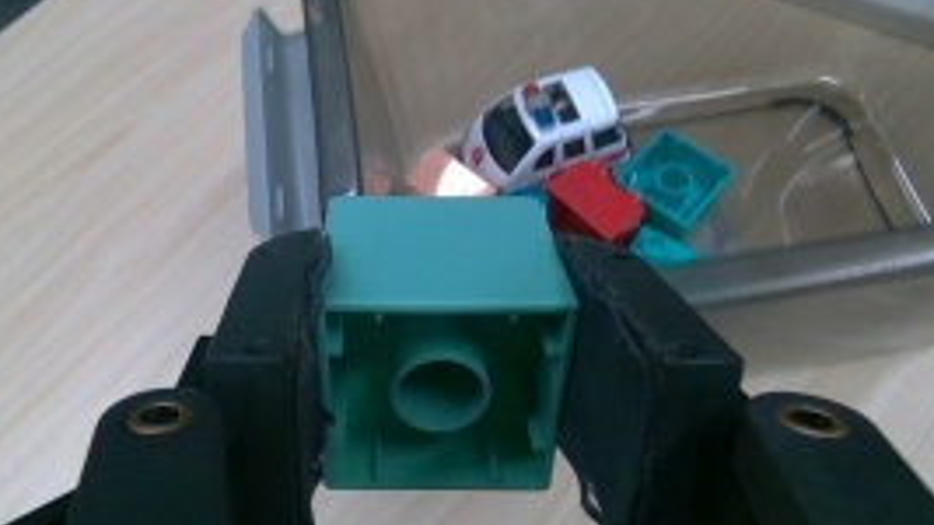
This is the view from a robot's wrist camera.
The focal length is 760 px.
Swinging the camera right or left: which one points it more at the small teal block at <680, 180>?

Right.

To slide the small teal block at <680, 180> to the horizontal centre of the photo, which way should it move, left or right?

Left.

